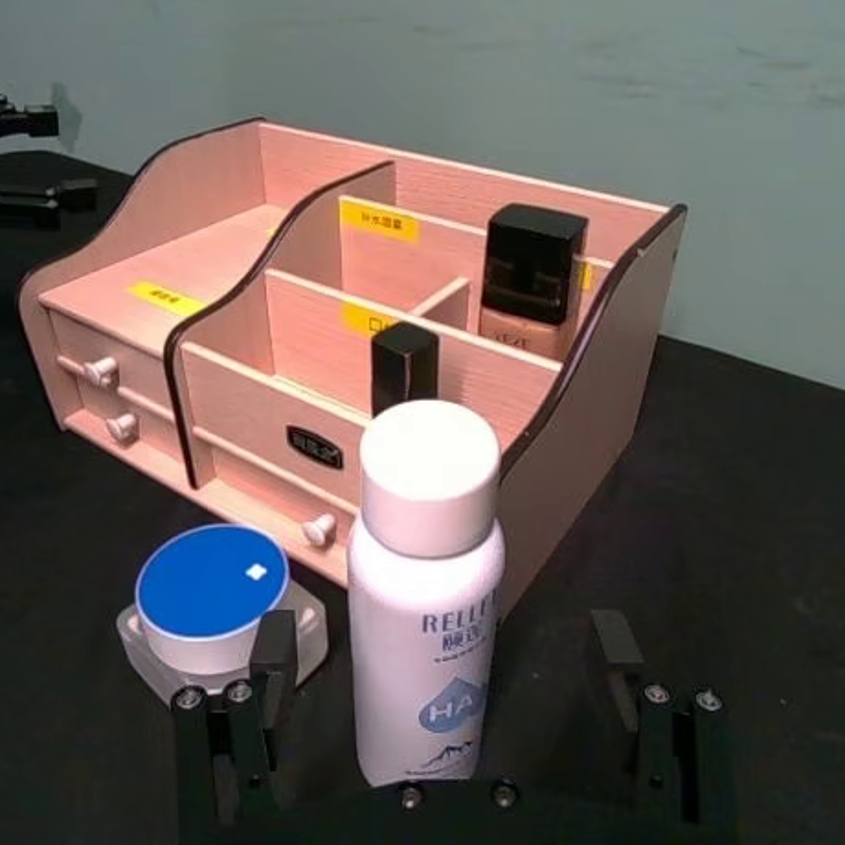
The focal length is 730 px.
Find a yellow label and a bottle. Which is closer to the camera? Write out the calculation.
Yellow label: at (395, 225), depth ≈ 36.9 cm
Bottle: at (427, 537), depth ≈ 17.6 cm
Compare the depths: 17.6 < 36.9
Closer to the camera: bottle
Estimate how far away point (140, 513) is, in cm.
36.0
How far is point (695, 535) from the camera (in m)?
0.35
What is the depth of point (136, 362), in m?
0.35
